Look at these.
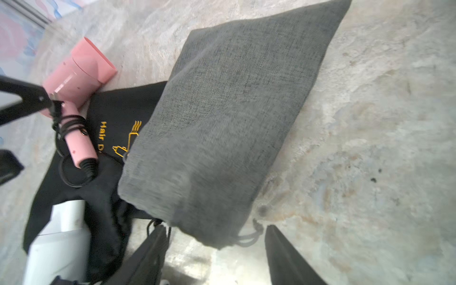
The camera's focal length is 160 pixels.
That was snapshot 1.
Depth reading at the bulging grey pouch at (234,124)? 15.6 centimetres
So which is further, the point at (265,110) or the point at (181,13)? the point at (181,13)
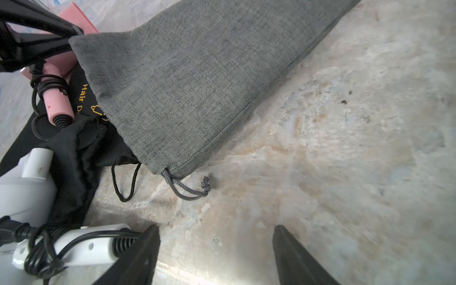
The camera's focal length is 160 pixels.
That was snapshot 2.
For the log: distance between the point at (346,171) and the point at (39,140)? 46.8 centimetres
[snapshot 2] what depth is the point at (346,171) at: 15.8 centimetres
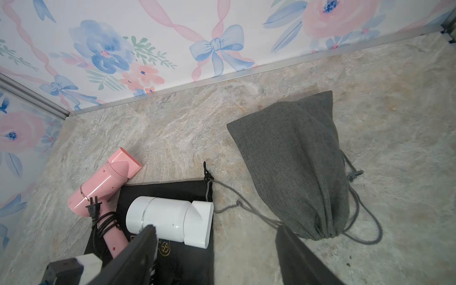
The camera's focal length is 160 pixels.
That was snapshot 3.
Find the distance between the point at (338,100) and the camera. 34.9 centimetres
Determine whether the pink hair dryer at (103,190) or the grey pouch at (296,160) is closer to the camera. the grey pouch
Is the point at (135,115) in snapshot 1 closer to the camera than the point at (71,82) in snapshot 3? yes
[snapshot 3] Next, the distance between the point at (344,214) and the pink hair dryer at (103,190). 46.3 centimetres
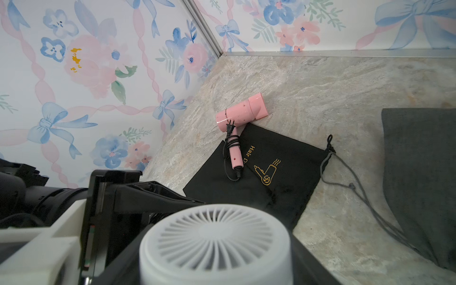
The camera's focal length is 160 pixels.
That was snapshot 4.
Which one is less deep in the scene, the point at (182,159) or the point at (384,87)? the point at (384,87)
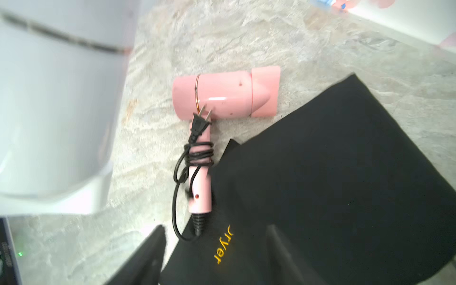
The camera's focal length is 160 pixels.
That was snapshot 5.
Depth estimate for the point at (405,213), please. 18.0 centimetres
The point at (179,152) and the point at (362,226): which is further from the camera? the point at (179,152)
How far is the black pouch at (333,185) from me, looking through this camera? 20.1 centimetres
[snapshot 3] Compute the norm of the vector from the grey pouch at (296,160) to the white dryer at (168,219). 25.1 centimetres
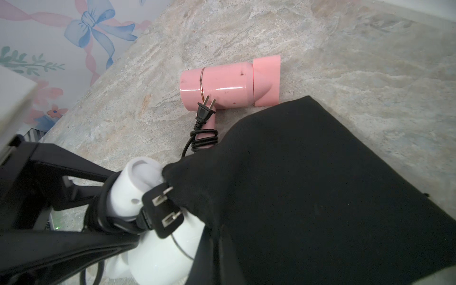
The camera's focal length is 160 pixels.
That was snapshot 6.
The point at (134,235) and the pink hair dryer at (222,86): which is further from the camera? the pink hair dryer at (222,86)
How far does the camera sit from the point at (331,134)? 20.4 centimetres
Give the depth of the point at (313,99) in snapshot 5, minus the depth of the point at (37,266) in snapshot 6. 15.3 centimetres
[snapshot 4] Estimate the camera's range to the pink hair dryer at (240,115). 51.4 centimetres
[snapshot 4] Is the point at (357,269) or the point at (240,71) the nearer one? the point at (357,269)
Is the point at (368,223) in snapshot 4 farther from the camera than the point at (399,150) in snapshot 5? yes
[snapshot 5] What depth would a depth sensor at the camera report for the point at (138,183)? 25.8 centimetres
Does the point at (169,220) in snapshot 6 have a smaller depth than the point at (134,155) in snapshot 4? yes
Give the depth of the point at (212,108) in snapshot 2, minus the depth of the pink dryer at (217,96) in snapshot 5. -6.0 centimetres
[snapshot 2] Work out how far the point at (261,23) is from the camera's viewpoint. 16.3 centimetres
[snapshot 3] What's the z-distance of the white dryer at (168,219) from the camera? 30.4 centimetres
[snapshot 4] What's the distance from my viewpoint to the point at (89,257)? 13.1 centimetres
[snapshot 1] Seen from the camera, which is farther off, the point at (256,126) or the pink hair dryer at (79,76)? the pink hair dryer at (79,76)
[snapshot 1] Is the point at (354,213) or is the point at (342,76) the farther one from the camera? the point at (342,76)
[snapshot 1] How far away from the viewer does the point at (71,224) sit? 22.9 centimetres
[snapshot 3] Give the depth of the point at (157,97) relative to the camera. 52.7 centimetres
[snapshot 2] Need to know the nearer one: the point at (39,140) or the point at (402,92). the point at (402,92)
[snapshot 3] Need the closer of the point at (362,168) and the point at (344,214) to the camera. the point at (344,214)
